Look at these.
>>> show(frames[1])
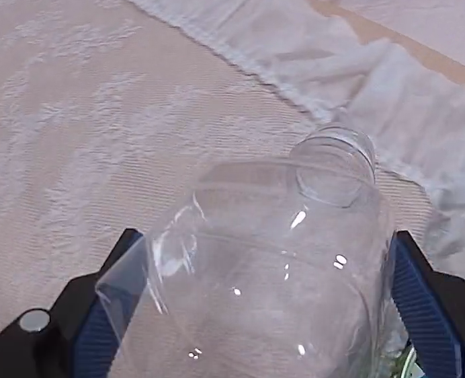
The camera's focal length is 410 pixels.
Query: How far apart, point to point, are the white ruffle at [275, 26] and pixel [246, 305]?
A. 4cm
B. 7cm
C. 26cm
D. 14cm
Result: C. 26cm
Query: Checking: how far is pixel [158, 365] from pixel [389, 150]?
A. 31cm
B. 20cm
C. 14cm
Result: B. 20cm
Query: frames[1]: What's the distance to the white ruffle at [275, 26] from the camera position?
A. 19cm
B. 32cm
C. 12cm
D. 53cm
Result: B. 32cm
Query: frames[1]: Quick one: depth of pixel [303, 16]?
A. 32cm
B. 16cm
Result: A. 32cm
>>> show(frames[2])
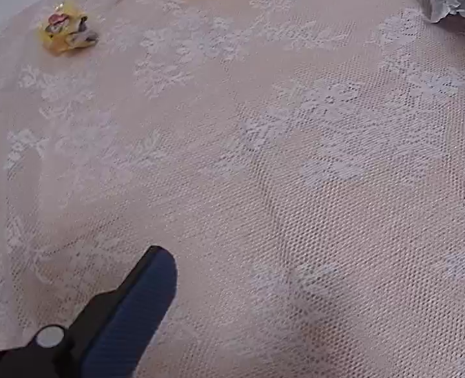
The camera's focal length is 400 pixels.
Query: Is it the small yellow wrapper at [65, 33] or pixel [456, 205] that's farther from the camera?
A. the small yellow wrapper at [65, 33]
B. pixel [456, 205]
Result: A. the small yellow wrapper at [65, 33]
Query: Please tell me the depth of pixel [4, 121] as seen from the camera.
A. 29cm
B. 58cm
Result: A. 29cm
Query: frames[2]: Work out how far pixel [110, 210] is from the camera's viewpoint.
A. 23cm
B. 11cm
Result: A. 23cm
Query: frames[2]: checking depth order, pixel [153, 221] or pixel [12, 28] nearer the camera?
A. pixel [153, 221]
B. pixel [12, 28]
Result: A. pixel [153, 221]
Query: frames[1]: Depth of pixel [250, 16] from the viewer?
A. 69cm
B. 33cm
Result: B. 33cm
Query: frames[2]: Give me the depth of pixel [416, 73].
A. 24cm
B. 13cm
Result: A. 24cm
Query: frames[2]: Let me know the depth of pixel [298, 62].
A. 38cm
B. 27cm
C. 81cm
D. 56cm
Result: B. 27cm
